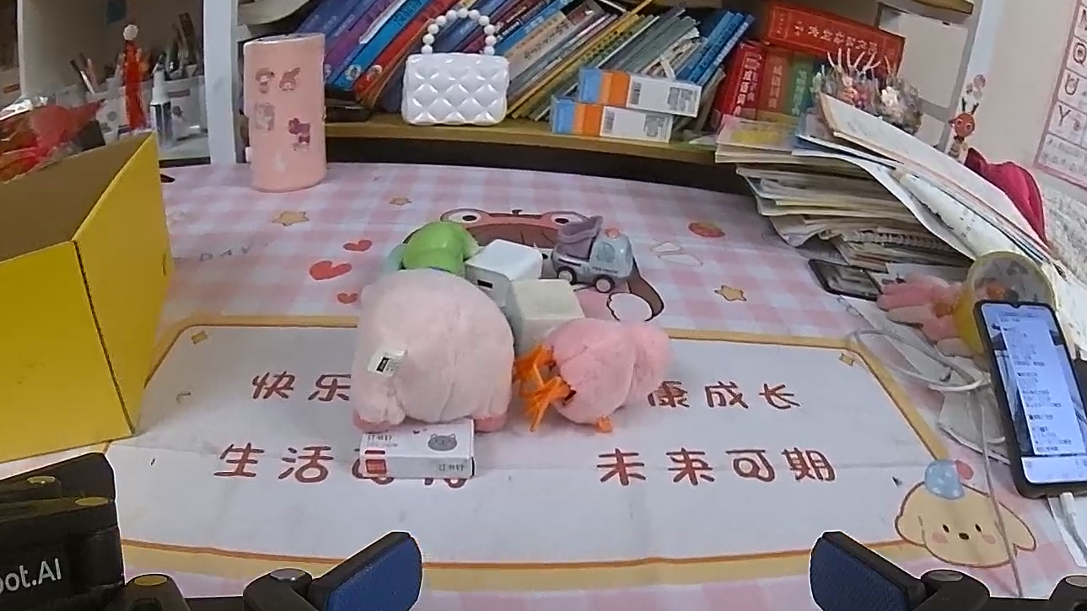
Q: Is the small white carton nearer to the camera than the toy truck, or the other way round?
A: The small white carton is closer to the camera.
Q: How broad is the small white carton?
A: Approximately 0.026 m.
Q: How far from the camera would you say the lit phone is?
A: The camera is 0.371 m from the lit phone.
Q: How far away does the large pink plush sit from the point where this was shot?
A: The large pink plush sits about 0.265 m away.
